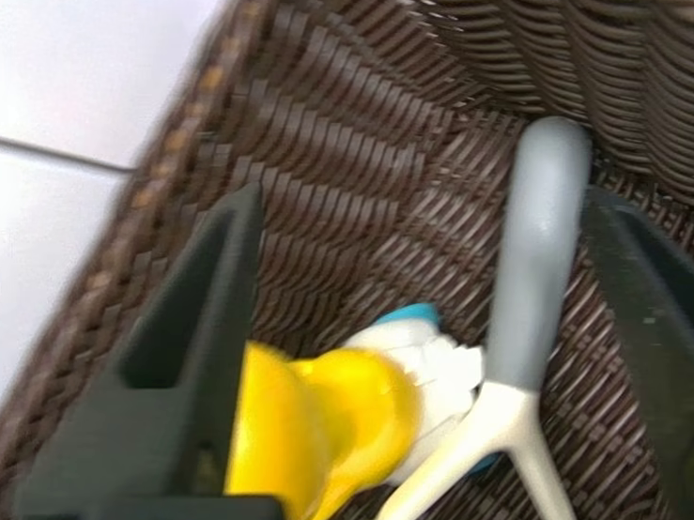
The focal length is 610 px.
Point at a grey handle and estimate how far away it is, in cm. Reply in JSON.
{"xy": [550, 175], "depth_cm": 18.6}
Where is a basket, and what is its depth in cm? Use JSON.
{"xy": [450, 10], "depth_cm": 17.2}
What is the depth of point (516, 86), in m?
0.194
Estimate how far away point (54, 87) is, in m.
0.151
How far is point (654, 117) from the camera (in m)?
0.152
